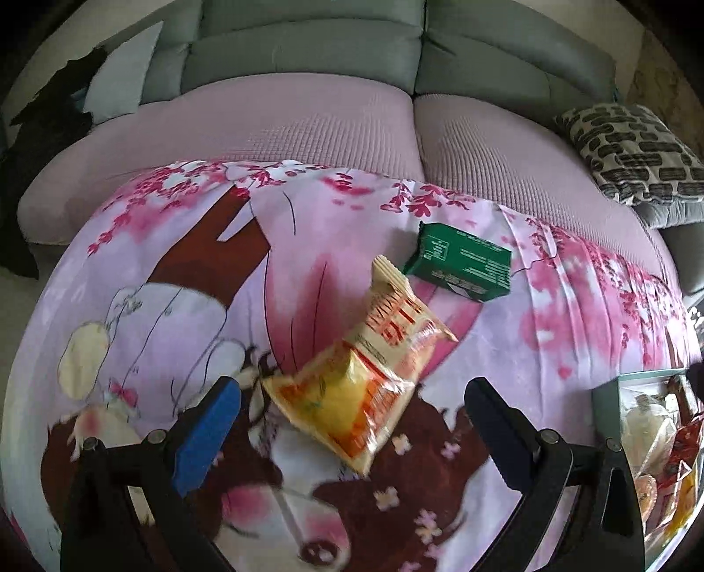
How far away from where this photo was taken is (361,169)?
0.928 feet

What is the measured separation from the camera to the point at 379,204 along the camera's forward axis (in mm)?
211

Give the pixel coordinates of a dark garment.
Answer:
(53,110)

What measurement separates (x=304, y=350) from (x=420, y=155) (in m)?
0.359

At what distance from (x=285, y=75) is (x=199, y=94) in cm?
22.6

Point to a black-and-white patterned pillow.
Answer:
(634, 150)

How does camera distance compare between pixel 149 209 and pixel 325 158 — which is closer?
pixel 149 209

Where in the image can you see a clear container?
(656,445)

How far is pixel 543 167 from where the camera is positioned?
315mm

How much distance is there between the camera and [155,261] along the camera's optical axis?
0.533ft

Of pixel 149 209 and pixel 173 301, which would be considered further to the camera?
pixel 149 209

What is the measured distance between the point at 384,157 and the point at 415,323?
26.3 cm

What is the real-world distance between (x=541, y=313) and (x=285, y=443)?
198 millimetres

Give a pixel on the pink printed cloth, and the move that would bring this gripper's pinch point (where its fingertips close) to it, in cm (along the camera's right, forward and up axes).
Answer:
(176, 273), offset (-12.0, 2.7, 5.5)

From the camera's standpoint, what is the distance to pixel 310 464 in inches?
4.58

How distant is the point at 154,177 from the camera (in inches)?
8.98

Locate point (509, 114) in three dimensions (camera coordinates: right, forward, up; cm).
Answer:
(41.2, 48.2, 49.1)

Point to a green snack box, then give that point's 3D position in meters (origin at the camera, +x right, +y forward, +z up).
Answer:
(460, 262), at (0.071, 0.163, 0.026)

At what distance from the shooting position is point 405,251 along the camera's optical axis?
0.188 metres

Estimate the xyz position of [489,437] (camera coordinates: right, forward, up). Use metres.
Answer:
(0.051, 0.080, -0.049)

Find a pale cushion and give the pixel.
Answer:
(119, 79)

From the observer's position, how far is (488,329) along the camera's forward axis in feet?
0.538

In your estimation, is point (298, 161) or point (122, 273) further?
point (298, 161)
